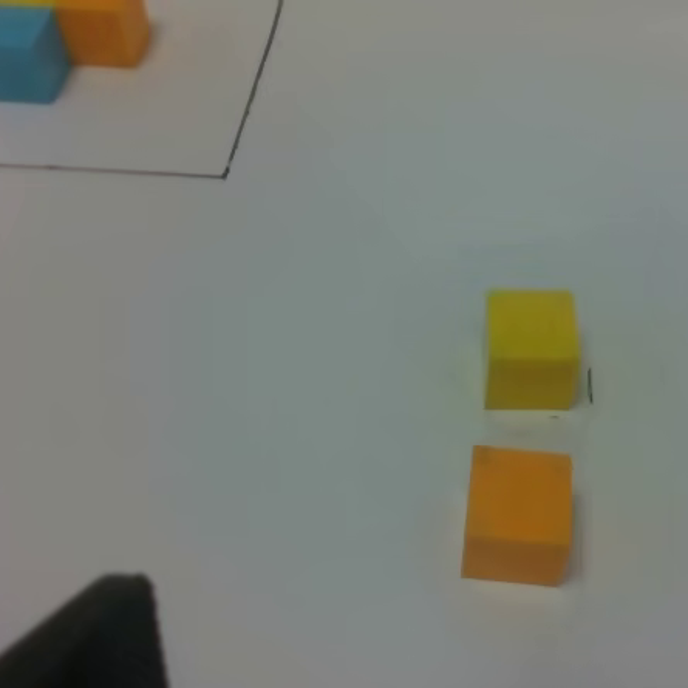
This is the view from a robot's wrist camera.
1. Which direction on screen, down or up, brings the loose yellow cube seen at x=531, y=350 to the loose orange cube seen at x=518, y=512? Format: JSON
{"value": "down"}
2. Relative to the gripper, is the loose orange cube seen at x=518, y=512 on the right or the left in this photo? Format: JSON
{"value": "right"}
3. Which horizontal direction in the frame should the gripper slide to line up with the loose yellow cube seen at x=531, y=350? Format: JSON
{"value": "right"}
